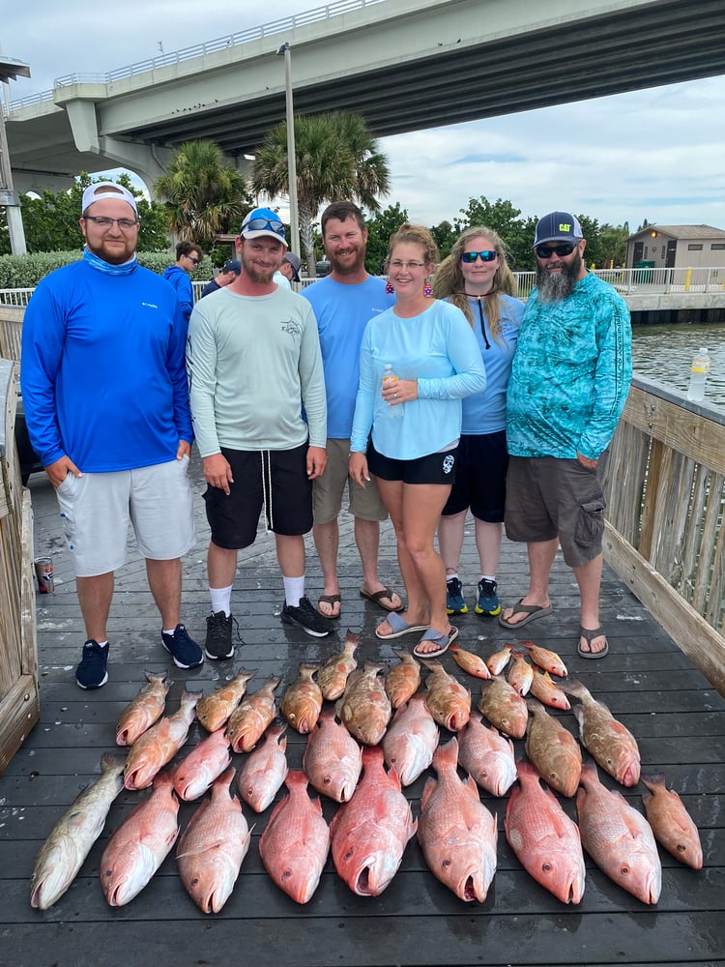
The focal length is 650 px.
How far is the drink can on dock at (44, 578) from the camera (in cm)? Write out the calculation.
Edges: (42, 557), (47, 594)
True size ≈ 23.9 cm
Apparent size = √((47 - 42)² + (594 - 557)²) = 37 px
Depth = focal length × true size / apparent size = 650 × 23.9 / 37 = 419.9 cm
